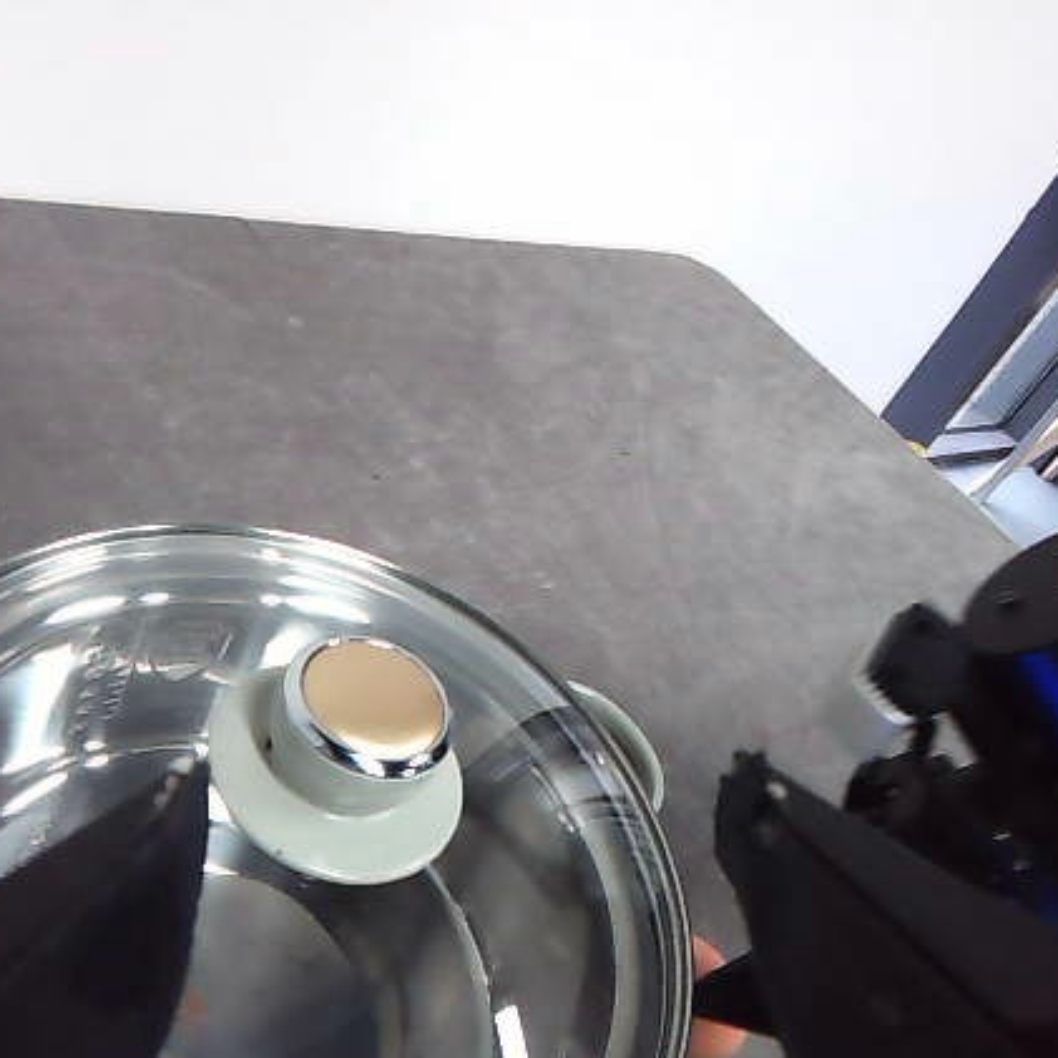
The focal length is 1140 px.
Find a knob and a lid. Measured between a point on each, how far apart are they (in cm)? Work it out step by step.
Knob: at (363, 727), depth ≈ 27.6 cm
Lid: at (49, 765), depth ≈ 33.9 cm
Difference in the image plane ≈ 10.1 cm
Depth difference = 33.9 - 27.6 = 6.3 cm
Total distance = sqrt(difference in the image plane^2 + depth difference^2) = sqrt(10.1^2 + 6.3^2) = 11.9 cm
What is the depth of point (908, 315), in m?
1.577
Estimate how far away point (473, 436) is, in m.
0.780
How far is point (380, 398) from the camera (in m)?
0.768
